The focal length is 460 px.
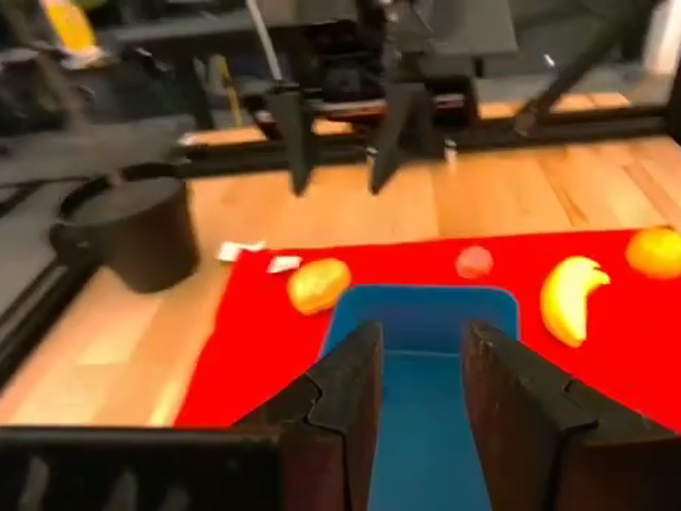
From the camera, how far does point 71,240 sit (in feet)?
1.836

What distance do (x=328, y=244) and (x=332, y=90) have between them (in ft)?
0.604

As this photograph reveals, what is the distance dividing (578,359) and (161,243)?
38.0 centimetres

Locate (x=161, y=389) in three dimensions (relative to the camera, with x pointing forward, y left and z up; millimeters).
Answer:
(382, 143, -108)

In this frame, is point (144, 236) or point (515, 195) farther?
point (515, 195)

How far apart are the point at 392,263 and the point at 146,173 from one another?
279 millimetres

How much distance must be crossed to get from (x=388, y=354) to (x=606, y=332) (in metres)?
0.174

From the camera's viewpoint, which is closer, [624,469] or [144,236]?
[624,469]

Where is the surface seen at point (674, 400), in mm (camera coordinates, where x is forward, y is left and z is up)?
(288, -226, -99)

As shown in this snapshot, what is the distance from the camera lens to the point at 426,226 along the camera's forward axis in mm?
503

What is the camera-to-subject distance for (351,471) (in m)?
0.064

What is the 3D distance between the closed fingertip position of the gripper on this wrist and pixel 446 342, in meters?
0.256

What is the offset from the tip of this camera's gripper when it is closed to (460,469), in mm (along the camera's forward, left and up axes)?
(174, -55, -115)

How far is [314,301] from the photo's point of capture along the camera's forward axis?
16.03 inches

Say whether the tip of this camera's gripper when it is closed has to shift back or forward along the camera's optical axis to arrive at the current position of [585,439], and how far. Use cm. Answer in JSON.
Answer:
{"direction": "back", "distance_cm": 5.5}

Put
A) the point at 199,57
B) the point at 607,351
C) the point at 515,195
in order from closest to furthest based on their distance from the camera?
the point at 607,351, the point at 515,195, the point at 199,57

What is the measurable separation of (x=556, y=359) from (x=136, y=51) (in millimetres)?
1022

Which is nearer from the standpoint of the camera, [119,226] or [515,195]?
[119,226]

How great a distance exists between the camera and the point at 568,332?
33.2cm

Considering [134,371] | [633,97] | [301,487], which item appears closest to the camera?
[301,487]

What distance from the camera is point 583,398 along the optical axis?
0.211 ft

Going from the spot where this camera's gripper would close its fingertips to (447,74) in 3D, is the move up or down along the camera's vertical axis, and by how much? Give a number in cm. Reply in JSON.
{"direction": "up", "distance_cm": 15.2}

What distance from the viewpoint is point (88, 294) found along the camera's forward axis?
505 millimetres

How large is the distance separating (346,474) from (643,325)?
0.370 meters

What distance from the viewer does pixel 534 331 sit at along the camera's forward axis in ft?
1.174

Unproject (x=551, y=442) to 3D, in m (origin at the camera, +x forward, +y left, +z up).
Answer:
(0.058, -0.028, -0.025)

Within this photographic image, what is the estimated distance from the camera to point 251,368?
0.381 m
